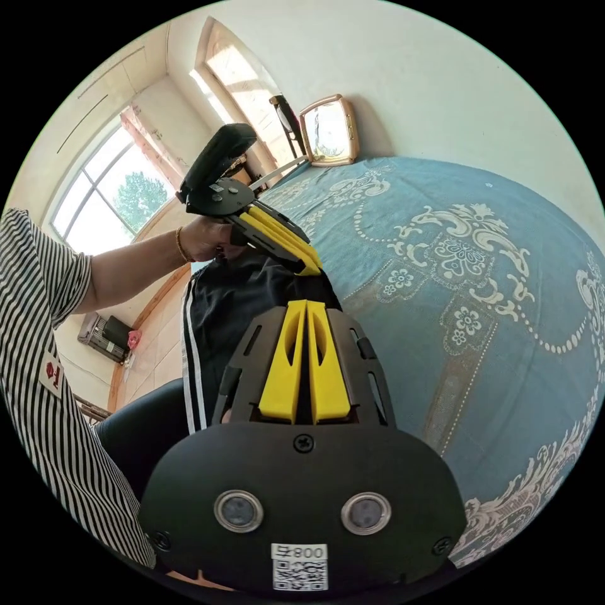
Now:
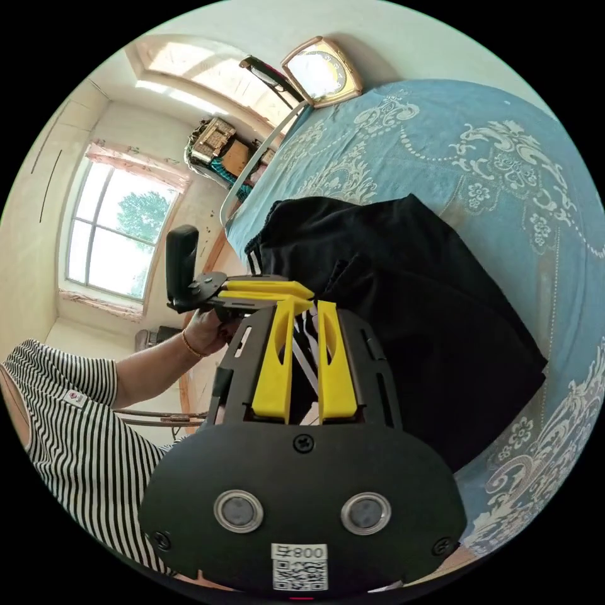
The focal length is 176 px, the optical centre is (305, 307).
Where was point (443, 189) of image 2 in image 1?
[365, 271]
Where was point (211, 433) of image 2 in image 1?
on the gripper
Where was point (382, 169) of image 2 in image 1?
[323, 241]
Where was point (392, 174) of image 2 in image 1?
[328, 248]
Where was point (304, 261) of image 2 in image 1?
[223, 308]
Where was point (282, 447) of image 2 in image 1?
on the gripper
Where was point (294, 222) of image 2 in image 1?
[233, 269]
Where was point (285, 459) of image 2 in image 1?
on the gripper
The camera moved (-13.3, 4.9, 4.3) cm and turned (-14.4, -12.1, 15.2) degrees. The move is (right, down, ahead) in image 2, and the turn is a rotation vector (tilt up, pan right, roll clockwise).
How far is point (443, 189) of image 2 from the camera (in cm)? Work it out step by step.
In image 1: (365, 271)
Lens distortion: too large to triangulate
Depth ≈ 25.4 cm
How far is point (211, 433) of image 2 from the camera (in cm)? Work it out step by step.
In image 1: it moves with the camera, so can't triangulate
Depth ≈ 4.4 cm
